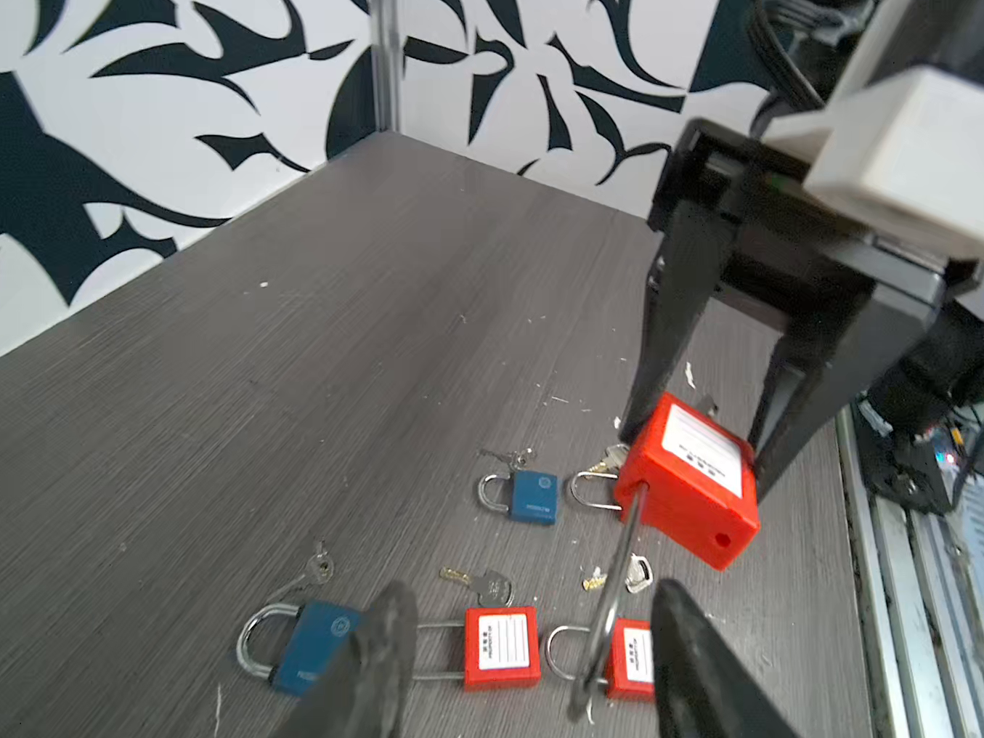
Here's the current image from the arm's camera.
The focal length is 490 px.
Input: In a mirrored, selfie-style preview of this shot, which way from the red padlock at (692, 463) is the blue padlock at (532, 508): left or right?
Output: Right
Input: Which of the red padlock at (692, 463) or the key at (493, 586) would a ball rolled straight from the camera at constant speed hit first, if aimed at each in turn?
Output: The red padlock
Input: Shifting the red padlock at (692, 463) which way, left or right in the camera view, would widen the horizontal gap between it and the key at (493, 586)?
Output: Right
